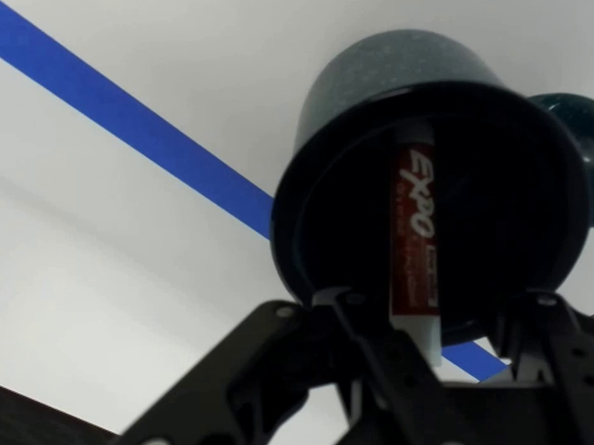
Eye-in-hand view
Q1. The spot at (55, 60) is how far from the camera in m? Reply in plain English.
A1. Close to 0.217 m.

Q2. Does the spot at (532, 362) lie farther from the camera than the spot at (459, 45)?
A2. no

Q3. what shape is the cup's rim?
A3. round

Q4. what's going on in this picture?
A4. a robot gripper is reaching over a white surface with a blue stripe, where a dark cup with an expo marker at its opening can be seen.

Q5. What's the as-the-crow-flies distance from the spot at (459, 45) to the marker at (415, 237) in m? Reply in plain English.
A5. Roughly 0.085 m in a straight line.

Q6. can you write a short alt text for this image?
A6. close-up wrist camera view of a gripper at a dark cup with an expo marker.

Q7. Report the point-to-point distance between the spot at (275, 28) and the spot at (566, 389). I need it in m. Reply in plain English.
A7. Roughly 0.173 m in a straight line.

